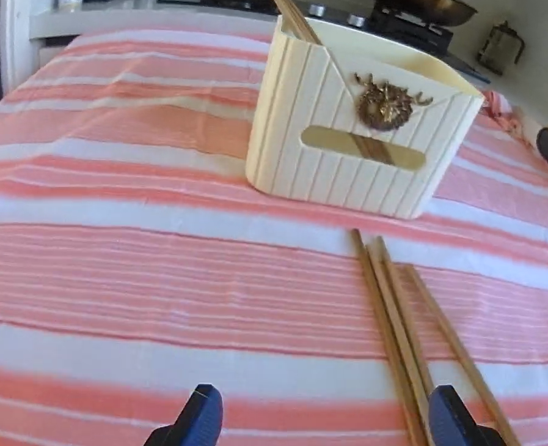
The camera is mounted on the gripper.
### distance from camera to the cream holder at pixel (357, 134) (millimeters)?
263

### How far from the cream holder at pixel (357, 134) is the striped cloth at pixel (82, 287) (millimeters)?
207

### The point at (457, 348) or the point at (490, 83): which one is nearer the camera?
point at (457, 348)

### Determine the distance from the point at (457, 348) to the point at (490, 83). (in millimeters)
798

